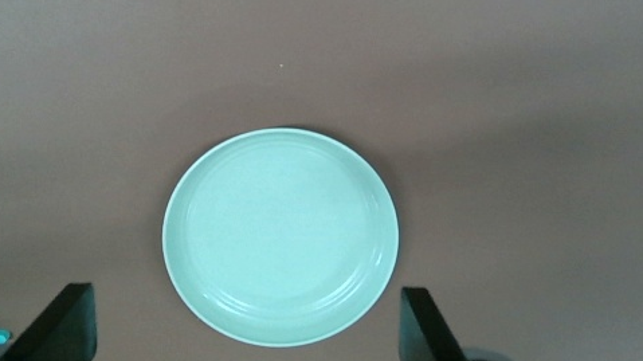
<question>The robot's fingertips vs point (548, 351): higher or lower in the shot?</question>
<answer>Higher.</answer>
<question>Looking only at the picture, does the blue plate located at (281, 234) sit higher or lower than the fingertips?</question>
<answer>Higher.</answer>
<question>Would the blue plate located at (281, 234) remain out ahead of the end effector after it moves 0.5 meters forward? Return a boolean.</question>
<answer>False</answer>
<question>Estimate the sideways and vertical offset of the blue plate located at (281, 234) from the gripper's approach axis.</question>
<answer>0.009 meters to the right, 0.083 meters down.</answer>
